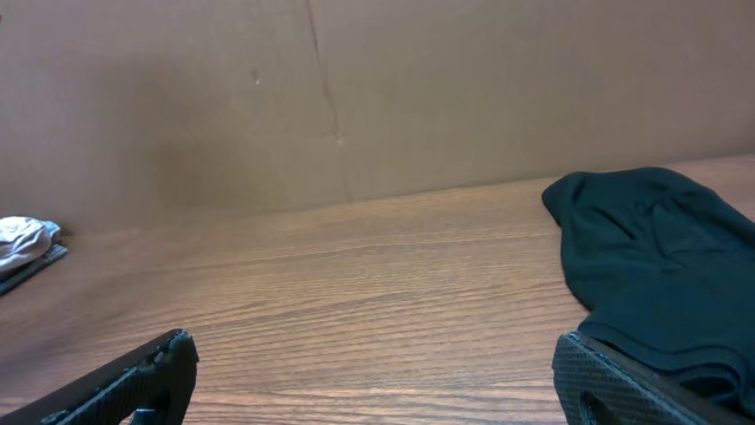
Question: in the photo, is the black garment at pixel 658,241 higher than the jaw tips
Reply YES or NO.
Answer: YES.

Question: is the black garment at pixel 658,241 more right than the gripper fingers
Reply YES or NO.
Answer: YES

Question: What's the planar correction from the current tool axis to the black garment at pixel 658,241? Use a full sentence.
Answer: The alignment correction needed for the black garment at pixel 658,241 in the end effector's frame is 28.6 cm right and 11.6 cm down.

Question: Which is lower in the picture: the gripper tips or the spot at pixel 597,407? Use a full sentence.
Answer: The spot at pixel 597,407 is lower in the picture.

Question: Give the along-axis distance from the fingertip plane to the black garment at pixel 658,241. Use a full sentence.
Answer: Projected onto the approach axis, the distance from the fingertips to the black garment at pixel 658,241 comes to 26.6 cm.

